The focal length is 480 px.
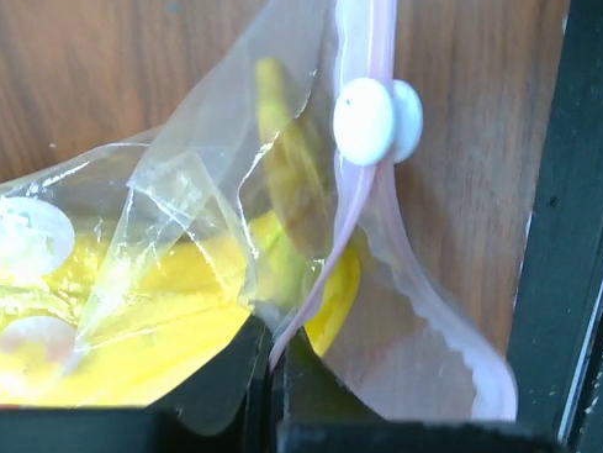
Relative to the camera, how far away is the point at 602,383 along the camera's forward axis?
0.20m

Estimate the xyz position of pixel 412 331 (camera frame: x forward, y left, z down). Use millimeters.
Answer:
(206, -48, 45)

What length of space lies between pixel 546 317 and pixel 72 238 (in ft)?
0.67

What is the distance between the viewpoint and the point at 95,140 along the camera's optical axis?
0.680ft

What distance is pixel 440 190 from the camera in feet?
0.61

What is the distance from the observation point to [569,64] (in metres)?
0.16

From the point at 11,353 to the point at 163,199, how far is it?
94 mm

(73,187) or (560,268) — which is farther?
(73,187)

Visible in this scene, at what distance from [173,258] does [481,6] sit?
14.1 centimetres

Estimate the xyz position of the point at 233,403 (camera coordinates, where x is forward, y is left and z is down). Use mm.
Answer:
(78, 11, 29)

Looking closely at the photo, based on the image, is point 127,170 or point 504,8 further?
point 127,170

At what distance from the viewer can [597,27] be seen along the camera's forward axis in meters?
0.16

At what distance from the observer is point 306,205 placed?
17.1 centimetres

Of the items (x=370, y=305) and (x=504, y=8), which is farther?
(x=370, y=305)

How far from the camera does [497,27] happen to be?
163 millimetres

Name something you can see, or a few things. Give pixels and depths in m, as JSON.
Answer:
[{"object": "small white slider", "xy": [375, 120], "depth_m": 0.119}, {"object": "yellow plastic fruit", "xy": [85, 324], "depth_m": 0.192}]

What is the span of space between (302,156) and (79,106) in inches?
3.98

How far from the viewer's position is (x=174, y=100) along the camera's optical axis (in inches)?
7.63
